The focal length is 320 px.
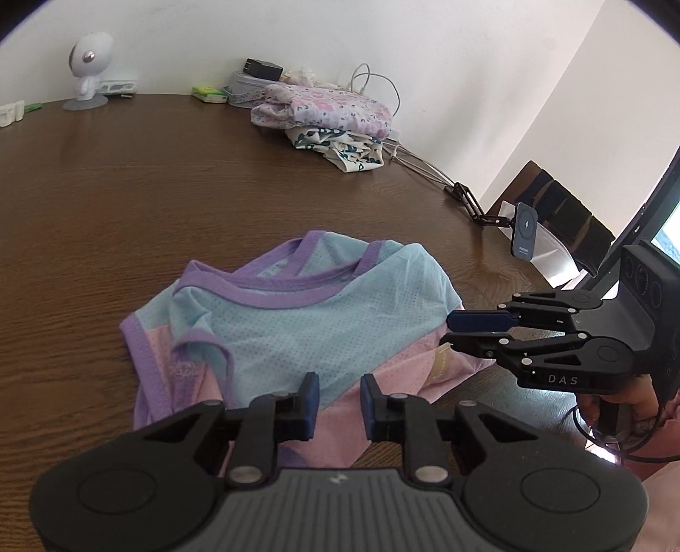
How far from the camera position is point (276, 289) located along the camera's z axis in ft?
0.67

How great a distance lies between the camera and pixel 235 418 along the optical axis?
3.52 inches

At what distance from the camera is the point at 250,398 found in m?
0.15

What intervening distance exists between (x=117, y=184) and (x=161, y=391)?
0.704 ft

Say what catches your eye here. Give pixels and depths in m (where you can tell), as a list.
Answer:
- dark chair (565, 212): 0.804 m
- window (672, 229)

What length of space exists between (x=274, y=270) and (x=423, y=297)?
0.12 meters

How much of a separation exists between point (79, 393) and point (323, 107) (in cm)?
41.9

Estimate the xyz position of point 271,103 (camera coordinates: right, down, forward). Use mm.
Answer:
(-104, -315, 407)

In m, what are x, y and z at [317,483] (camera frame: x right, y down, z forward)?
(-0.004, 0.035, 0.056)

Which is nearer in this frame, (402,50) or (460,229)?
(460,229)

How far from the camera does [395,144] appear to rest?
2.366 ft

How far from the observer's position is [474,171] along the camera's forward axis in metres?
1.13

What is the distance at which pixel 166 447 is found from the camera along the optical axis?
6.3cm

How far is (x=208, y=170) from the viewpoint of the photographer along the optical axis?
288mm

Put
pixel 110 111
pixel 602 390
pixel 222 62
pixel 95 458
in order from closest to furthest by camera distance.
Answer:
pixel 95 458, pixel 602 390, pixel 110 111, pixel 222 62

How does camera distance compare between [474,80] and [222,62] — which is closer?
[222,62]

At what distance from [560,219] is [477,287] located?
767 mm

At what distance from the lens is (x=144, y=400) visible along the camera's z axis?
0.12 m
